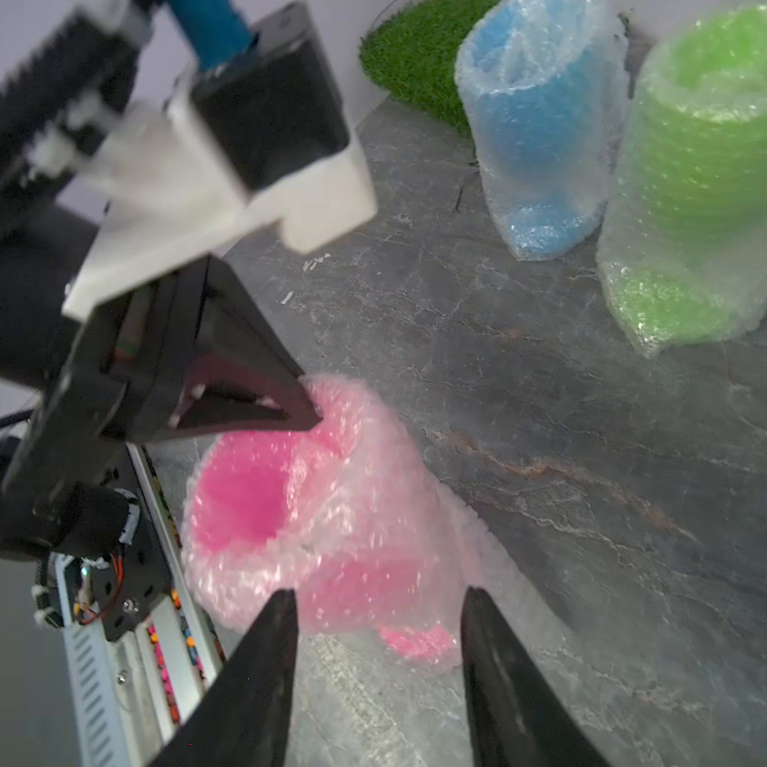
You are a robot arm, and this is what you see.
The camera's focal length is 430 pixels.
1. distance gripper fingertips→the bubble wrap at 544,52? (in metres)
approx 0.317 metres
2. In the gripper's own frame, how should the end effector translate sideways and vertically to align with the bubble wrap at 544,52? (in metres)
right by 0.105 metres; up by 0.136 metres
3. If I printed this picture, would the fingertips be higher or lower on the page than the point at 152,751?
higher
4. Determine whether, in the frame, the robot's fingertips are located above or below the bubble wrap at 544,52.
below
